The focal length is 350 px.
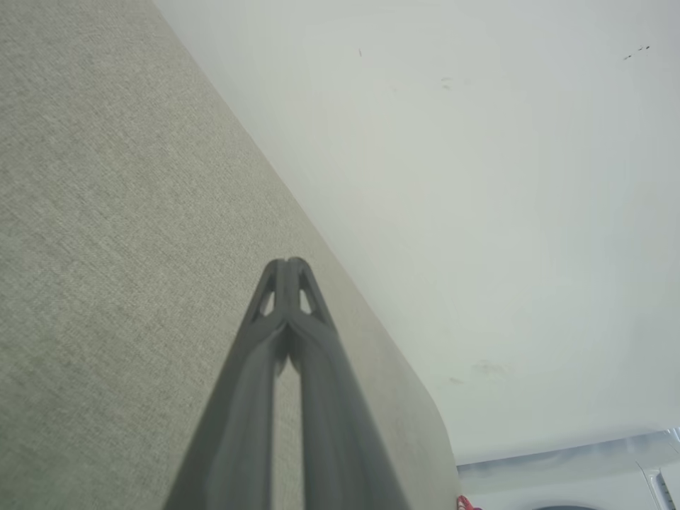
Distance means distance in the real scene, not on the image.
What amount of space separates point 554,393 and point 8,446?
3.946 ft

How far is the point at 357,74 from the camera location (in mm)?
537

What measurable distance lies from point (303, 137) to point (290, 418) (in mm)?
475

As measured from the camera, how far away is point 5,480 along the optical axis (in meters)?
0.112

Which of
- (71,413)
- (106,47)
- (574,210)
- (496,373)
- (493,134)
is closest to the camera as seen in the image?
(71,413)

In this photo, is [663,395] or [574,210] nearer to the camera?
[574,210]

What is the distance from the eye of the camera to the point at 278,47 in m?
0.515

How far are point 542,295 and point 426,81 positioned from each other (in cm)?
54.0

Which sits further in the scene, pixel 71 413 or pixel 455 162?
pixel 455 162

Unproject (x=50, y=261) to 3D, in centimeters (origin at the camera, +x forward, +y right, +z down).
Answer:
(14.5, -13.2, 0.3)

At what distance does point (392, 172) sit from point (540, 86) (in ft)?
0.834

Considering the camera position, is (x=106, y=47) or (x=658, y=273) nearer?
(x=106, y=47)

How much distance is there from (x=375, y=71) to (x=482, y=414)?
1.037 m

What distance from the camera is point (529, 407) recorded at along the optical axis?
1.077 meters

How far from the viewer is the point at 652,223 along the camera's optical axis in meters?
0.678

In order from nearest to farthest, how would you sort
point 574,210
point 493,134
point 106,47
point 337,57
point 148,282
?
point 148,282
point 106,47
point 337,57
point 493,134
point 574,210

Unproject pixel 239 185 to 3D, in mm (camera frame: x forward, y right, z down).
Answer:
(306, -90, -63)

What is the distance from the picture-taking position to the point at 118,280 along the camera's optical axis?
17.2cm

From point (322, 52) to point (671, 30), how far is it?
19.30 inches

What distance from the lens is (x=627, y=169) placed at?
2.020ft

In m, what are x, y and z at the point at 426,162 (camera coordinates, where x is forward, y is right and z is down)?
(0.622, 0.153, -0.163)

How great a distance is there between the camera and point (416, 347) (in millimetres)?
935

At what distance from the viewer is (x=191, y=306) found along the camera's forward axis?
20.8 centimetres
